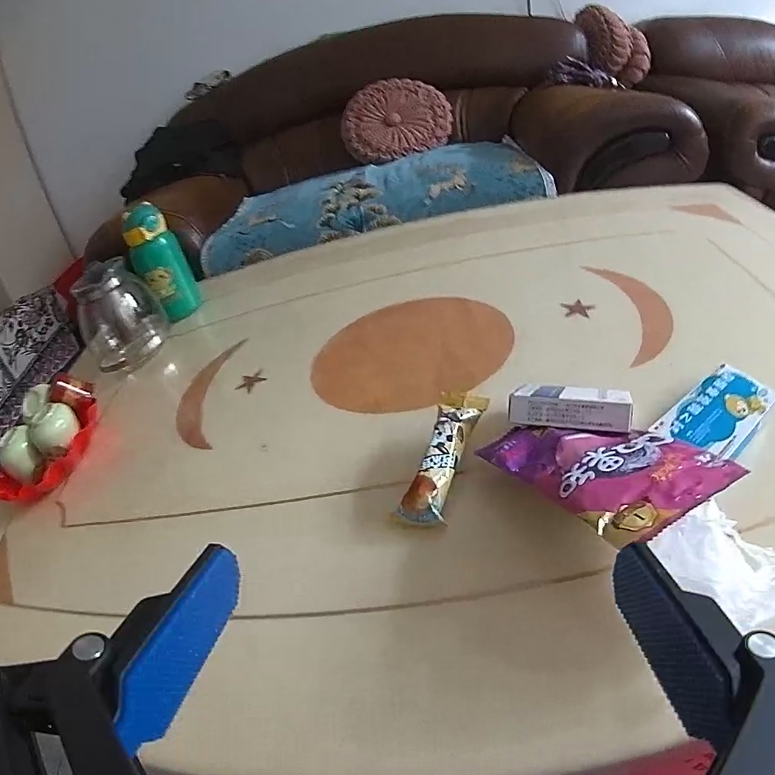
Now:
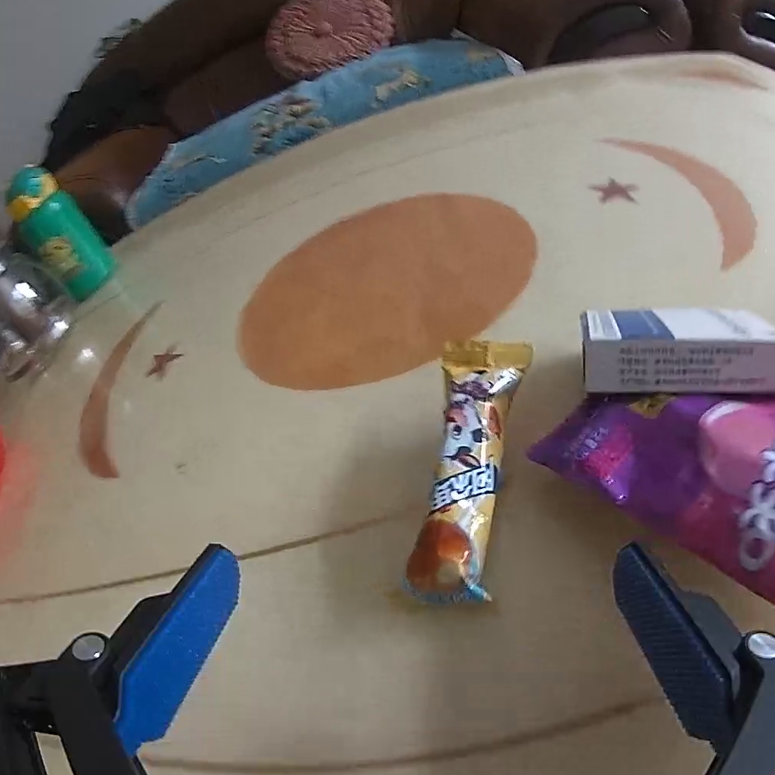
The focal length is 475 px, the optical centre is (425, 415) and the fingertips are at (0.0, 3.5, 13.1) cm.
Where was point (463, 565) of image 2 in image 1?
[431, 498]
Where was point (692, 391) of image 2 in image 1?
[567, 427]
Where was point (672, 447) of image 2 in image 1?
[543, 449]
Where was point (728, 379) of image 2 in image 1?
[589, 422]
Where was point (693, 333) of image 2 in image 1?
[572, 396]
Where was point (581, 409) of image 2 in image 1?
[509, 432]
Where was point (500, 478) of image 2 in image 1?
[459, 461]
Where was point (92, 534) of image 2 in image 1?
[183, 482]
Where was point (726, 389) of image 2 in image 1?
[587, 427]
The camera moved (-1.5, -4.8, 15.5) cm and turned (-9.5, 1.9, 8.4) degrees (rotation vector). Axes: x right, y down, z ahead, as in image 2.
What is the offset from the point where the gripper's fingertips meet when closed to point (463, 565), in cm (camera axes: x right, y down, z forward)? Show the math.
Same point in image 1: (431, 498)
Lens distortion: small
Corrected for the turn = (431, 498) rotated by (9.5, -1.9, -8.4) degrees = (421, 418)
Parallax in y = 418 − 565 = -147 px
Pixels from centre = 418 − 415 = 3 px
Depth = (focal length × move down − pixels from centre × move ahead) ÷ parallax = (475 × (-4.8) − 3 × 15.5) ÷ (-147) = (-2280 − 46.5) ÷ (-147) = -2326.5 ÷ (-147) = 15.8 cm
Right of the camera ≈ 1.3 cm
Down from the camera ≈ 5.2 cm
Offset = (right, down, depth) − fingertips = (1.3, 5.2, 15.8) − (0.0, 3.5, 13.1) = (1.3, 1.7, 2.7) cm
Between the fingers? no
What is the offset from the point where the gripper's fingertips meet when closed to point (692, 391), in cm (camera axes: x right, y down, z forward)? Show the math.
Same point in image 1: (567, 427)
Lens distortion: too large to triangulate
Depth by eye ≈ 15.3 cm
Right of the camera ≈ 9.7 cm
Down from the camera ≈ -0.9 cm
Offset = (right, down, depth) − fingertips = (9.7, -0.9, 15.3) − (0.0, 3.5, 13.1) = (9.7, -4.4, 2.2) cm
Between the fingers? no
